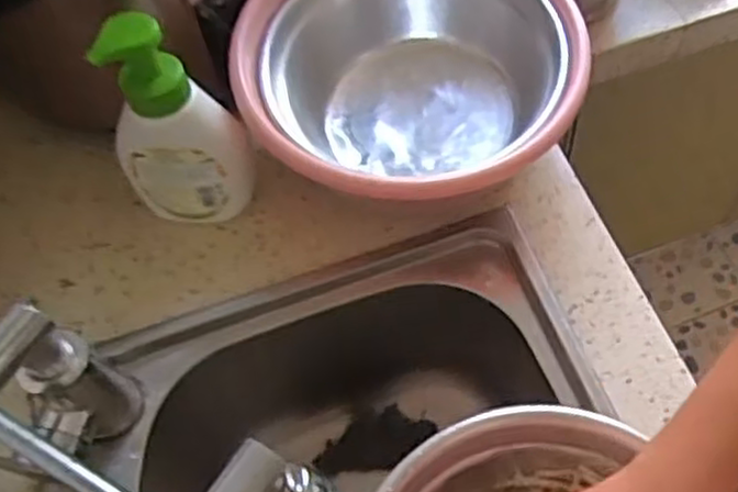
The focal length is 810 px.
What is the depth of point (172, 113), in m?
0.598
